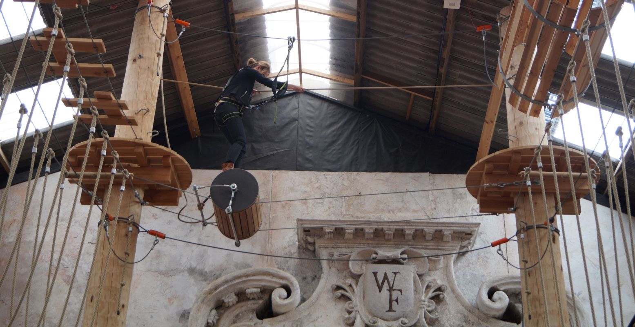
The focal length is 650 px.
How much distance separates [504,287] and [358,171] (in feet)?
9.90

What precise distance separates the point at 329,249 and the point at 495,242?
263 cm

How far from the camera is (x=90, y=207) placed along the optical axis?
626 cm

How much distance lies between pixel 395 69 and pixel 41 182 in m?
5.99

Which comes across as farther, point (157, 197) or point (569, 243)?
point (569, 243)

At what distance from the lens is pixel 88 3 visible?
641cm

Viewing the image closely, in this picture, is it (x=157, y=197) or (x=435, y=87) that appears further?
(x=435, y=87)

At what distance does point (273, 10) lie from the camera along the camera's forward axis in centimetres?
1073

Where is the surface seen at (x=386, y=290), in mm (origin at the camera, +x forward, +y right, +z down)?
(8875, 934, 1721)

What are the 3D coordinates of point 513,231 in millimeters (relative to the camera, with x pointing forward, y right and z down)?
(9703, 2919, 1019)

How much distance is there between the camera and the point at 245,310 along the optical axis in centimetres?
894

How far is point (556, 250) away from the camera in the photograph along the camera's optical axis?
22.2ft

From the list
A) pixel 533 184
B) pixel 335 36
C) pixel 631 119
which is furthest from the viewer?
pixel 335 36

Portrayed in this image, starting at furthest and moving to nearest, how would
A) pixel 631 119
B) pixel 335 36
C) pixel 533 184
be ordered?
pixel 335 36
pixel 631 119
pixel 533 184

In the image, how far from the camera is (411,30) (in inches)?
398

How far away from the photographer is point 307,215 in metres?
9.91

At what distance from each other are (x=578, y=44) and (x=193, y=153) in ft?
22.2

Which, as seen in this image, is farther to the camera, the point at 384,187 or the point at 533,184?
the point at 384,187

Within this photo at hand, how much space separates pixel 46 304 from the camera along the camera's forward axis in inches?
198

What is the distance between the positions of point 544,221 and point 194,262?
4881 millimetres

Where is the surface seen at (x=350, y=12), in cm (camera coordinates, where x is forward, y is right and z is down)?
(1049, 53, -242)

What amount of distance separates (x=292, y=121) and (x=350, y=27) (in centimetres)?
192

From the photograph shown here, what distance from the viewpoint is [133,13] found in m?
9.43
